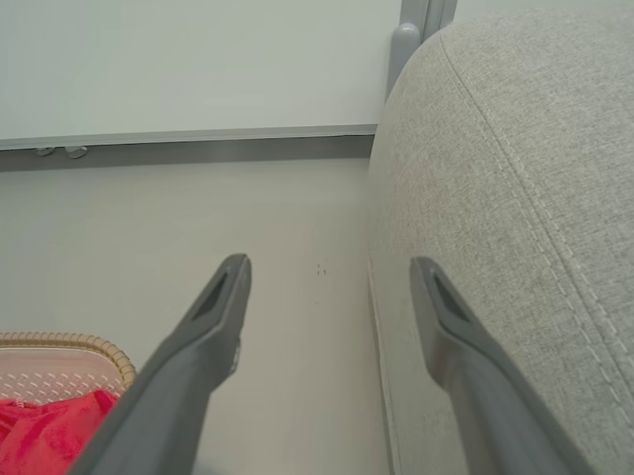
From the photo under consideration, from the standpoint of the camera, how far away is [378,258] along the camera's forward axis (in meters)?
0.34

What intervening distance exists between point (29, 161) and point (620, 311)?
0.91 meters

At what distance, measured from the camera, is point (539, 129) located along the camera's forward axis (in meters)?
0.20

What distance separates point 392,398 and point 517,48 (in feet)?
0.85

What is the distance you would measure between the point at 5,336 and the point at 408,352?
1.077 feet

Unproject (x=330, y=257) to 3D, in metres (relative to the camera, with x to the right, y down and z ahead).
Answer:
(0.020, 0.029, 0.572)

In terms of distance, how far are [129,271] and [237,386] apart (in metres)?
0.24

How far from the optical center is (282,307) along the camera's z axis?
51.9cm

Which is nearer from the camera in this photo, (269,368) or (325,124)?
(269,368)

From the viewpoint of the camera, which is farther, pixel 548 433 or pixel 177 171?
pixel 177 171

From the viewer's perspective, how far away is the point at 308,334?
1.616 ft

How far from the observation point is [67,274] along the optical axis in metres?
0.56

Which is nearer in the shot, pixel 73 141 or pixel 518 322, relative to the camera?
pixel 518 322

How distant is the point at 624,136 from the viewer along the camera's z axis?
0.17 metres

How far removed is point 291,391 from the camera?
44.6cm

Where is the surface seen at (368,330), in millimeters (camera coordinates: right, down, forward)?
(63, 115, 493)

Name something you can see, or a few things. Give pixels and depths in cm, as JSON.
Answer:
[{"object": "clothing", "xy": [24, 438], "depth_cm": 32.1}, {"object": "seat", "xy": [609, 227], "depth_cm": 15.2}, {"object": "pale wall", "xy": [121, 38], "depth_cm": 55.4}]

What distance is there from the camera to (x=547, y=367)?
14.3 cm
